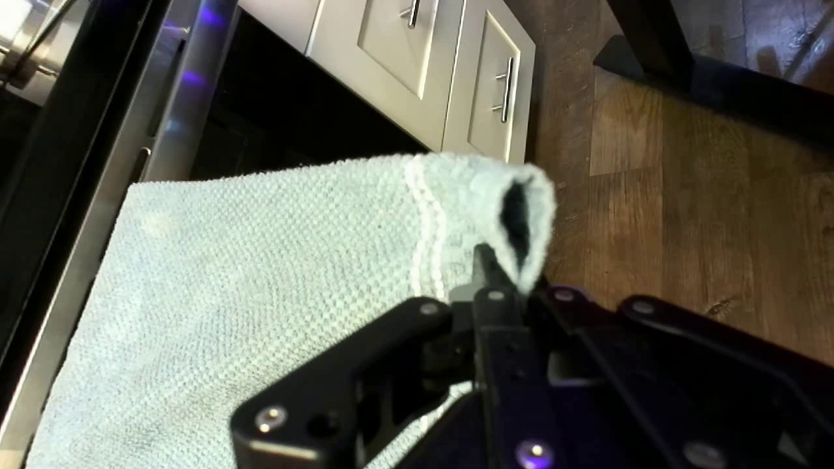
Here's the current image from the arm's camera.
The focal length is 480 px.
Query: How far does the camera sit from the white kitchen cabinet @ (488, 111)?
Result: approximately 949 millimetres
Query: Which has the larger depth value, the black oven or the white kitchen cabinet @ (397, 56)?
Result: the white kitchen cabinet
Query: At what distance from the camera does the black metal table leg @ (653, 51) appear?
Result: approximately 877 millimetres
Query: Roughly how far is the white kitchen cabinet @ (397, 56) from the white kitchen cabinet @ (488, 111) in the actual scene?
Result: approximately 266 millimetres
